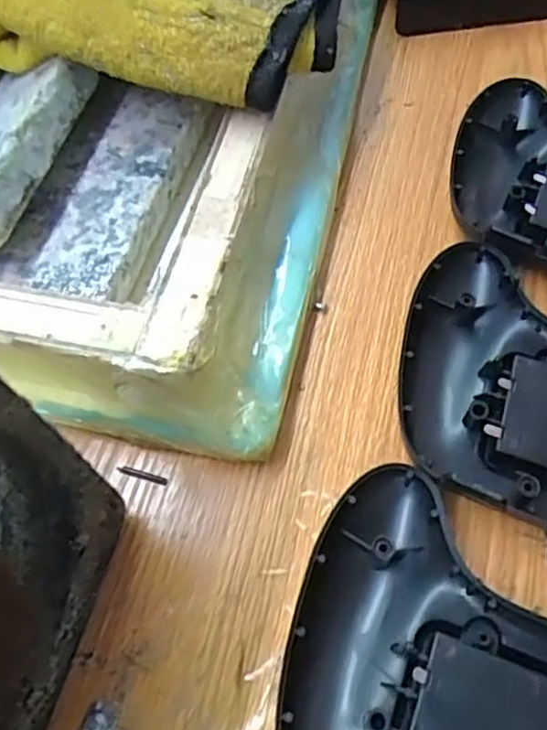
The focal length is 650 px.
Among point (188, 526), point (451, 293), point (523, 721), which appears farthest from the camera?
point (451, 293)

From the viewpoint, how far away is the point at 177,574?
0.198 meters

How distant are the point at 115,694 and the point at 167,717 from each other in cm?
1.5

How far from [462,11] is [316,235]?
0.515 ft

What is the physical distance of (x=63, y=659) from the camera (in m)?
0.187

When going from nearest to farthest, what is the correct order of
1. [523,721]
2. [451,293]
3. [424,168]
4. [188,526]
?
[523,721] < [188,526] < [451,293] < [424,168]

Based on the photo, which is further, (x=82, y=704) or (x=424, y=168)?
(x=424, y=168)

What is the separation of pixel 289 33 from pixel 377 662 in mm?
202

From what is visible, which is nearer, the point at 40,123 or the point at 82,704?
the point at 82,704

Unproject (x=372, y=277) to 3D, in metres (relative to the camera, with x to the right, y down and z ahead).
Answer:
(0.038, -0.033, 0.241)

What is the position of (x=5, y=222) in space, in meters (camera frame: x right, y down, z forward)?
(-0.084, -0.045, 0.209)

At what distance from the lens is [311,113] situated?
0.846 feet

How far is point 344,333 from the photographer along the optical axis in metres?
0.232

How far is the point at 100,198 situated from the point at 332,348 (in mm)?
98

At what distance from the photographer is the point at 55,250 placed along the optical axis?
22.2 centimetres

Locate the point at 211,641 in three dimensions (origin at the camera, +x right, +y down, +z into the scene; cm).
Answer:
(-1.7, 7.7, 19.0)

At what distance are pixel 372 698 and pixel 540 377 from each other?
0.350 feet

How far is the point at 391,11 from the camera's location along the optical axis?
0.296 metres

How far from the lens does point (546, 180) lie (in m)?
0.242

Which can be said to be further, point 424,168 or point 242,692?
point 424,168

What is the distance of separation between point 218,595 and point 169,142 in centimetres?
15.9

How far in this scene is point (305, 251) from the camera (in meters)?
0.233

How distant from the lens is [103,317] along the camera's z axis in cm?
19.1
